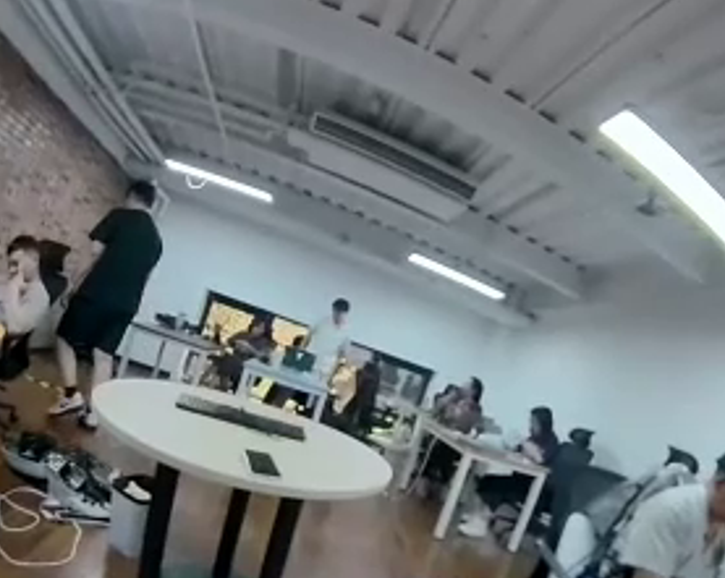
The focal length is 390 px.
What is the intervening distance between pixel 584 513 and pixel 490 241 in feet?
10.457

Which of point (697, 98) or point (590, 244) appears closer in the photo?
point (697, 98)

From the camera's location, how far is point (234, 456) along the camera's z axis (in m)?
0.860

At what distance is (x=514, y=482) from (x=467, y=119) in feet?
9.214

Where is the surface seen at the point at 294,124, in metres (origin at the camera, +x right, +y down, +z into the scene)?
(-0.552, -1.327, 3.228)

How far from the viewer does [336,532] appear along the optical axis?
207.6cm

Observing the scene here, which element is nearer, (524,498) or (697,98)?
(697,98)

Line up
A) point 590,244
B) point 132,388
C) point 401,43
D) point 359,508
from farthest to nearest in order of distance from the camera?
point 590,244
point 359,508
point 401,43
point 132,388

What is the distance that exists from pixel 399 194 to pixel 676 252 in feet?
7.361

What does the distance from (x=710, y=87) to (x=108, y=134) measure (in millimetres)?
4656

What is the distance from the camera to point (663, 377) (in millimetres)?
2654

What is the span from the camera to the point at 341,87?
287.5 centimetres

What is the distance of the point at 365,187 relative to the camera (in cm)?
365.3

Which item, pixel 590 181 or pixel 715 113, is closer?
pixel 715 113

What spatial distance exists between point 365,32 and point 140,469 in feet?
9.009

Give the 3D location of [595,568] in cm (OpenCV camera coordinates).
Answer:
(68.2, 80.2, 84.8)

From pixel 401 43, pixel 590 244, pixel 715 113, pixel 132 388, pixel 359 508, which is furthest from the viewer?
pixel 590 244

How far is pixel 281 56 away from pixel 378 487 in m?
2.826

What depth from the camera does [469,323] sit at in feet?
16.509

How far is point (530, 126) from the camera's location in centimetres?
225.4

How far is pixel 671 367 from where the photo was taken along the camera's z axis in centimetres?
261.9

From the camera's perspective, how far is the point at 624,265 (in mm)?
3597

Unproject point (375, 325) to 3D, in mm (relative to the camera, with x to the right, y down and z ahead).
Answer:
(155, 437, 4856)
